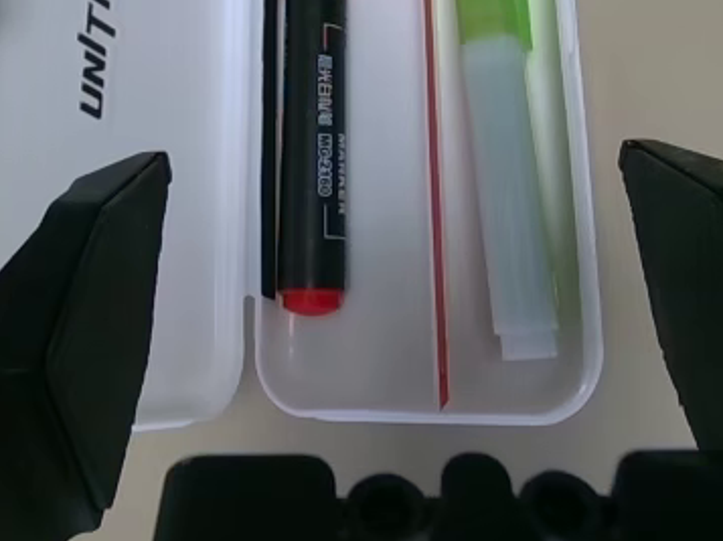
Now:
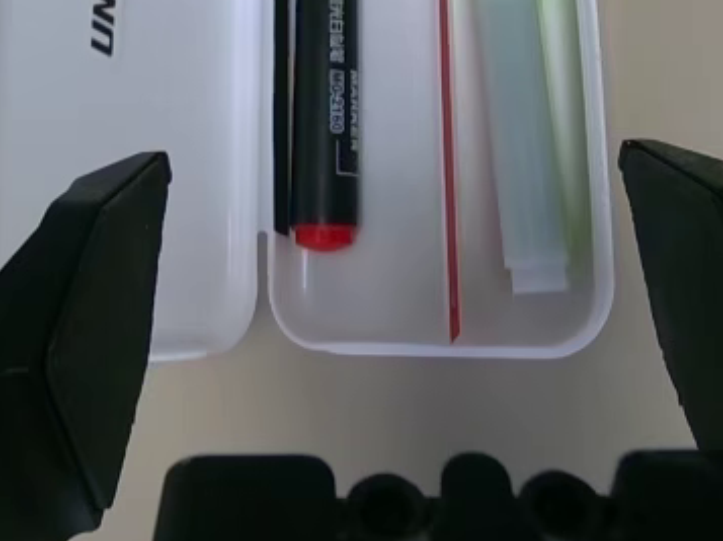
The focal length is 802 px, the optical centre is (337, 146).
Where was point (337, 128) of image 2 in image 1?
[325, 192]
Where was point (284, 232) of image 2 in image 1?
[271, 296]
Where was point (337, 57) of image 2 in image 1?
[325, 120]
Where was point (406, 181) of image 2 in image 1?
[393, 245]
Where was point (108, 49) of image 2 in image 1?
[97, 112]
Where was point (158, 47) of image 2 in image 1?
[148, 110]
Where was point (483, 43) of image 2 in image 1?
[470, 109]
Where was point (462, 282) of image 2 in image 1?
[451, 348]
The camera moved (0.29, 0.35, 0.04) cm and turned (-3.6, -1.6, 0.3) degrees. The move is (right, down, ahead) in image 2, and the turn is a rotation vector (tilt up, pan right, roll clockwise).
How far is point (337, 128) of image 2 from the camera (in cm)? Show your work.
In image 1: (325, 192)
Lens distortion: small
With the camera's turn undone = (325, 192) rotated by (3.6, 1.6, -0.3) degrees = (348, 142)
Parallax in y = 142 - 128 = 14 px
Pixels from centre = 142 - 146 = -4 px
Depth = (focal length * move down - pixels from centre * move ahead) / parallax = (802 * 0.35 - (-4) * 0.04) / 14 = (280.7 - (-0.16)) / 14 = 280.86 / 14 = 20.1 cm
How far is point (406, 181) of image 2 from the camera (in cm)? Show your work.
In image 1: (393, 245)
Lens distortion: small
With the camera's turn undone = (393, 245) rotated by (3.6, 1.6, -0.3) degrees = (416, 194)
Parallax in y = 194 - 181 = 13 px
Pixels from centre = 194 - 146 = 48 px
Depth = (focal length * move down - pixels from centre * move ahead) / parallax = (802 * 0.35 - 48 * 0.04) / 13 = (280.7 - 1.92) / 13 = 278.78 / 13 = 21.4 cm
